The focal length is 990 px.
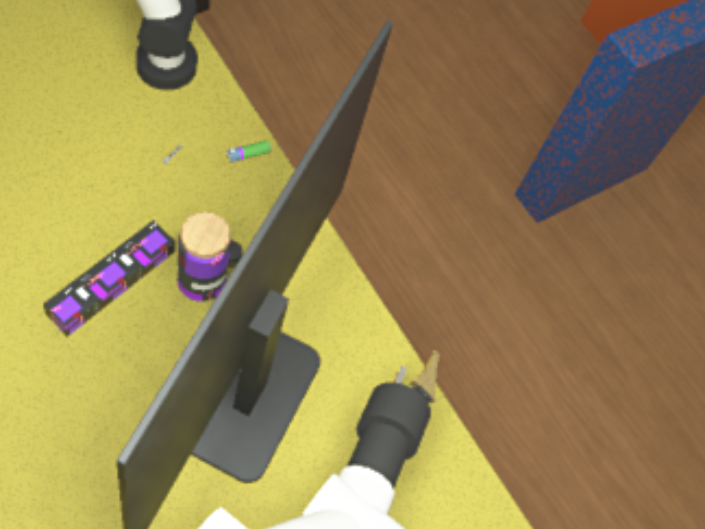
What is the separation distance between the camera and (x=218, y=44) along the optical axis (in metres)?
2.847

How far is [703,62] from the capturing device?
2.366 m

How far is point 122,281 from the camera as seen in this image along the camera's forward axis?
4.618ft

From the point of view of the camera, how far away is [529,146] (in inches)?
112.56

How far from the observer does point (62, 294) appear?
1.381m

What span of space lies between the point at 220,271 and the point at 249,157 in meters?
0.263

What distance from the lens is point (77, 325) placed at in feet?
4.557

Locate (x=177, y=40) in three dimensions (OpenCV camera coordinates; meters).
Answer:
(-0.273, -0.349, 1.517)

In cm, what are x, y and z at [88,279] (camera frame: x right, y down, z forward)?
(-37.7, 2.2, 139.9)

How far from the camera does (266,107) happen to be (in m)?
2.768

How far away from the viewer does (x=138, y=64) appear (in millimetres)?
1599

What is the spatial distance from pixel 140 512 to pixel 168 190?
24.66 inches
